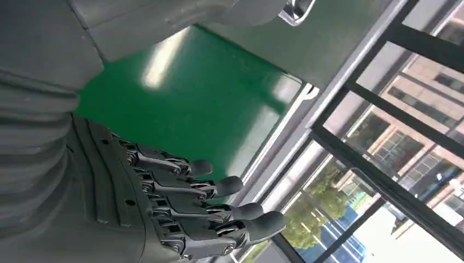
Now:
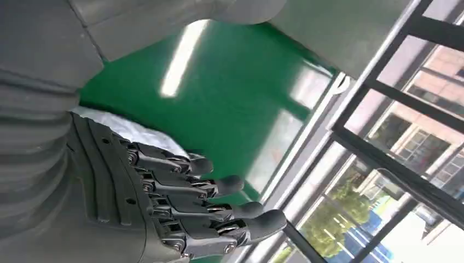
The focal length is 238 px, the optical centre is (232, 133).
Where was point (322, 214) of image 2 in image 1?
[300, 208]
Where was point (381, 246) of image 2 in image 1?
[353, 239]
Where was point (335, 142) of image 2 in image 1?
[313, 140]
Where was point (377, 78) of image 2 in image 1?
[357, 81]
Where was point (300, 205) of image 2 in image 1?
[278, 199]
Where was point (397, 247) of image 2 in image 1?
[368, 240]
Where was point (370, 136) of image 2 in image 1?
[349, 135]
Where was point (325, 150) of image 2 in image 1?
[304, 146]
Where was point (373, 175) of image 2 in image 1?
[350, 173]
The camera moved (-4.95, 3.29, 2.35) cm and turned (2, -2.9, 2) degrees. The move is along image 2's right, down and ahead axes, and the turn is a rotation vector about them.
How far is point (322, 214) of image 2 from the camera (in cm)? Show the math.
In image 1: (300, 208)
Lens distortion: small
Without the rotation = (300, 208) rotated by (-2, 2.9, -2) degrees = (317, 216)
Disparity in x = 317 - 322 = -5 px, too small to triangulate
Depth: about 246.2 cm
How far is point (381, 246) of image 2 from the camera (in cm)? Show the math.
In image 1: (353, 239)
Lens distortion: small
Without the rotation = (353, 239) rotated by (-2, 2.9, -2) degrees = (375, 248)
Disparity in x = 375 - 381 = -6 px, too small to triangulate
Depth: about 210.5 cm
